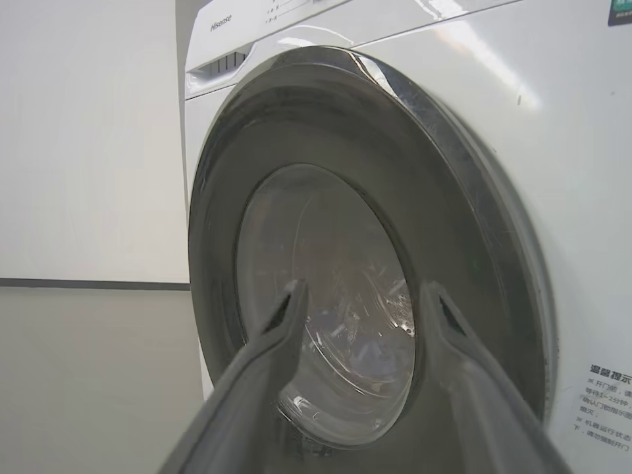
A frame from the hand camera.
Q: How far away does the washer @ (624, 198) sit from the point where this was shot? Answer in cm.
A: 14.5
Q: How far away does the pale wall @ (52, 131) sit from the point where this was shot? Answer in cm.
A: 140.1
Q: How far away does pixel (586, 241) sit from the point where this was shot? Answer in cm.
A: 16.0
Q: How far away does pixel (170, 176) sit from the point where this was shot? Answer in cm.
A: 149.7
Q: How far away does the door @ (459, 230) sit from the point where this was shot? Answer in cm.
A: 18.1
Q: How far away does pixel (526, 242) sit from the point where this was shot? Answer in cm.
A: 18.3
